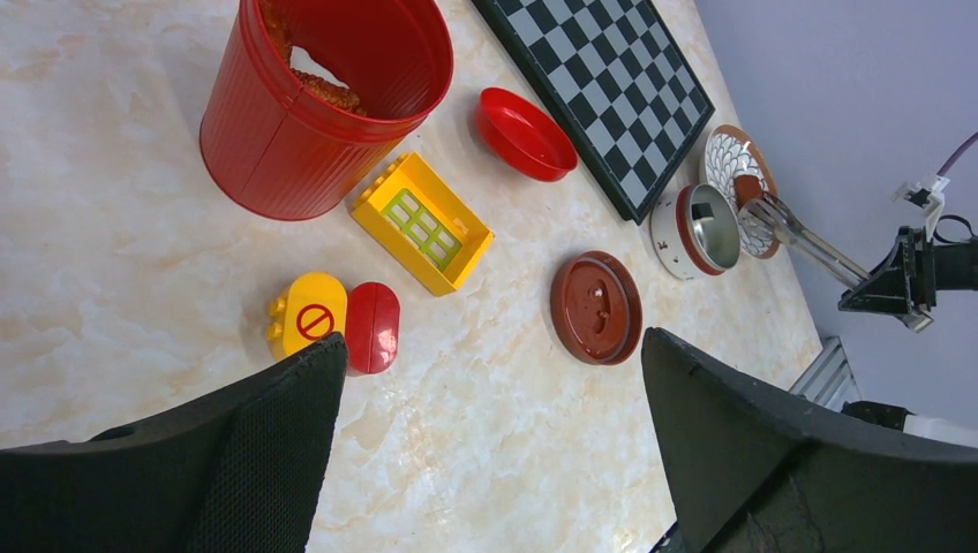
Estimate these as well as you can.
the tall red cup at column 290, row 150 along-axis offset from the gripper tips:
0.14 m
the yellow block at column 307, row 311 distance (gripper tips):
0.20 m
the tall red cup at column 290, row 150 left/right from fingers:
0.11 m to the left
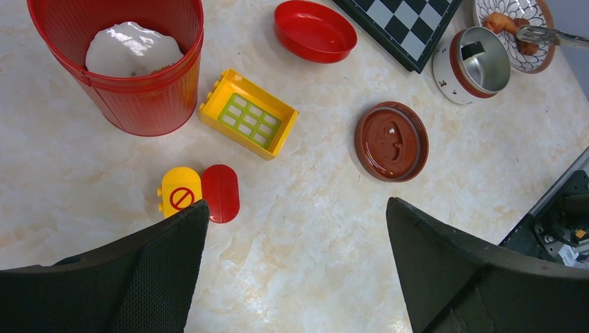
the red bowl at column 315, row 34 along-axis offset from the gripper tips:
0.33 m
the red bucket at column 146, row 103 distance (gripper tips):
0.16 m
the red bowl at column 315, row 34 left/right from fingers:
0.02 m to the right
